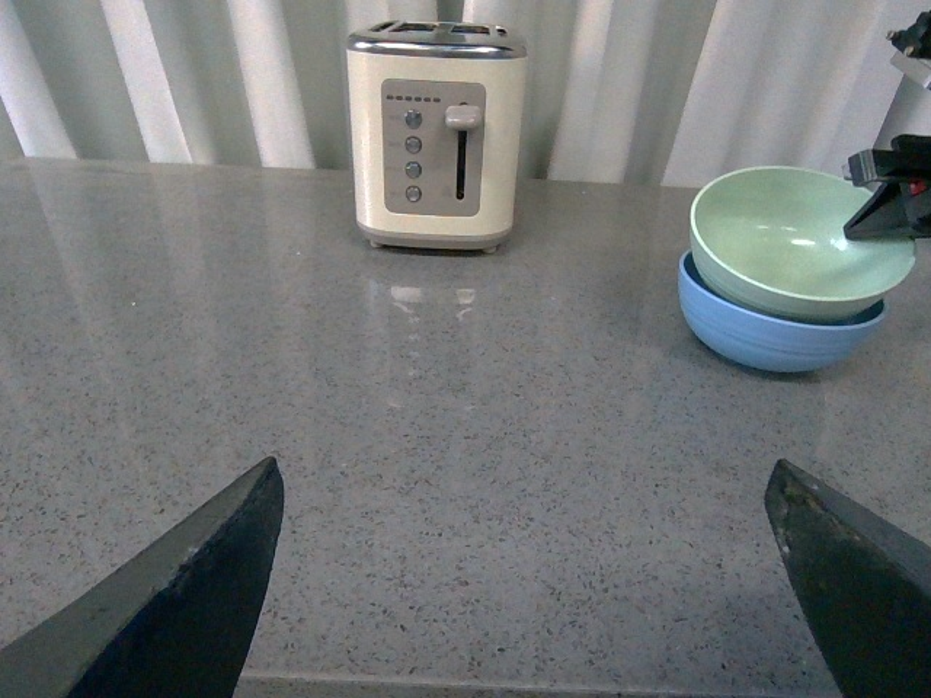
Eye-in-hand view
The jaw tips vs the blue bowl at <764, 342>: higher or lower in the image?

lower

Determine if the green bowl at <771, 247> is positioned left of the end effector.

no

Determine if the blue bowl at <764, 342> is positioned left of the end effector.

no

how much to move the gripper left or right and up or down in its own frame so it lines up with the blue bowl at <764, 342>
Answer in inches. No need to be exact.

7 in right and 4 in down

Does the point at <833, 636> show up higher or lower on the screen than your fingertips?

lower

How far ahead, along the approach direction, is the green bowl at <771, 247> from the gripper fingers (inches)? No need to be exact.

13 in

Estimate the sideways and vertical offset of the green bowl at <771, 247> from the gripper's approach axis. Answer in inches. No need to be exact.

9 in right and 3 in down

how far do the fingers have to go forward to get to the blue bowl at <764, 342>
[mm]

234 mm

